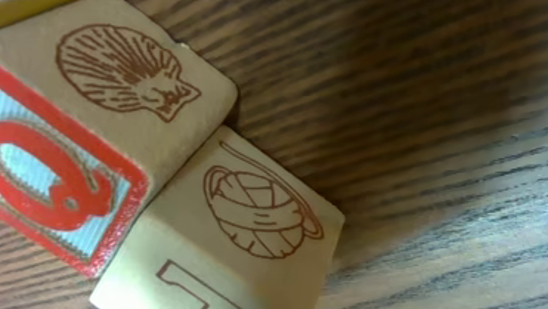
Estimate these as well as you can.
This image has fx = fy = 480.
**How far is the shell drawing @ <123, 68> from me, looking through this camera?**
78 mm

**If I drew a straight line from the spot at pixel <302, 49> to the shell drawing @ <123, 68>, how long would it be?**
29 mm

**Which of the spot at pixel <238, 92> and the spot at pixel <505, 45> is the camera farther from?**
the spot at pixel <238, 92>

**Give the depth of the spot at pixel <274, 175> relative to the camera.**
94 mm

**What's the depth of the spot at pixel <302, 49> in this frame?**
83 mm

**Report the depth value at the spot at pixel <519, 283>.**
92 mm

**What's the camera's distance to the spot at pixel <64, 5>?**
81 mm

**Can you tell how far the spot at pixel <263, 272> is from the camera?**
77 mm

